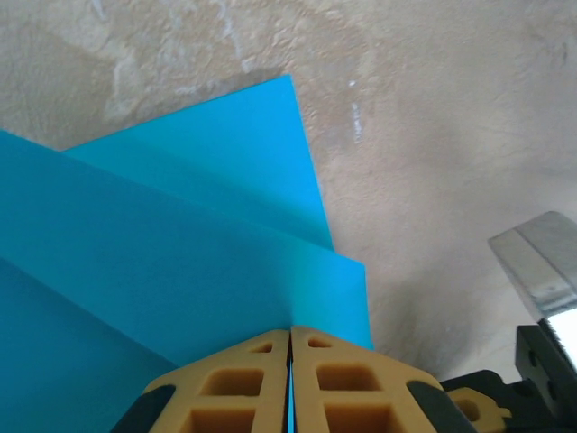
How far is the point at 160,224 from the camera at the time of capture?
7.3 centimetres

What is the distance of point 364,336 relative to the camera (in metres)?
0.123

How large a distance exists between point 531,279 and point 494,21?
0.122 m

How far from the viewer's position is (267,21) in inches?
3.49

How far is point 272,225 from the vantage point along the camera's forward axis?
0.096m

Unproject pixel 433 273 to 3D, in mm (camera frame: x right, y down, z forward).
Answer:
(67, 27, 158)

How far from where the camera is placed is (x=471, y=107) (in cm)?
15.5

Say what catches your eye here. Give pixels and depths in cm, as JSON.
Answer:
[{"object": "mottled beige counter", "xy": [433, 135], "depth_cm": 14.0}, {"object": "paper", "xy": [180, 271], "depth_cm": 7.7}]

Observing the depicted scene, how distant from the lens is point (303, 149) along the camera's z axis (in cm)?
9.9

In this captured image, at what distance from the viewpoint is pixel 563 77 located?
0.212 metres

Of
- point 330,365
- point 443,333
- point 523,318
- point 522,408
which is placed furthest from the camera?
point 523,318

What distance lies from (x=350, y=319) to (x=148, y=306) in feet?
0.212

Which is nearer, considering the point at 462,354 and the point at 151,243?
the point at 151,243

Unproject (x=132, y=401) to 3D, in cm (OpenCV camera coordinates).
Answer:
(-3.4, 4.2, 7.8)

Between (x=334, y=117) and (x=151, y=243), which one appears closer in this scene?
(x=151, y=243)

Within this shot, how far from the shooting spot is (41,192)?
0.202 feet

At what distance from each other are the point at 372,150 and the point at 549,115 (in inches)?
6.34

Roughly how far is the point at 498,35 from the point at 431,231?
95 millimetres
